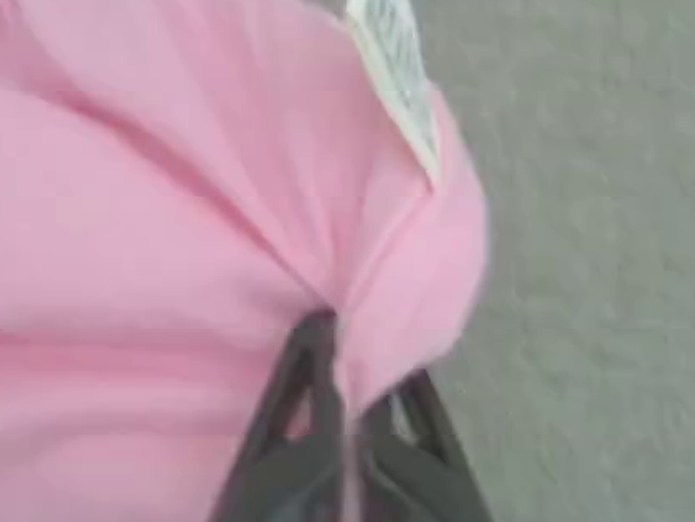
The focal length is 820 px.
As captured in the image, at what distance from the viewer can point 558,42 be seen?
174mm

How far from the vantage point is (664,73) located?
17.3cm

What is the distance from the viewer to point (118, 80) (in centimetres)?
15.0

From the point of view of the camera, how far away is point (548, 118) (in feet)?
0.550

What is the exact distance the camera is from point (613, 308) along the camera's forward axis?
155 millimetres

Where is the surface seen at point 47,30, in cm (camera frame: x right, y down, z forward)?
(-5.7, -4.4, 15.3)

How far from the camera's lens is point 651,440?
148 millimetres

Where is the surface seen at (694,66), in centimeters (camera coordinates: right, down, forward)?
(7.3, -4.1, 17.4)

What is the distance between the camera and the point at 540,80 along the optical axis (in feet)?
0.560

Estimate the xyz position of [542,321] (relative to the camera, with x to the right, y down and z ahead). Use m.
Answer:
(0.036, 0.011, 0.154)

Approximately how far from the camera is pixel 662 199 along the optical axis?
0.163 m

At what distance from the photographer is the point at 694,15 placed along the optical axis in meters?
0.178
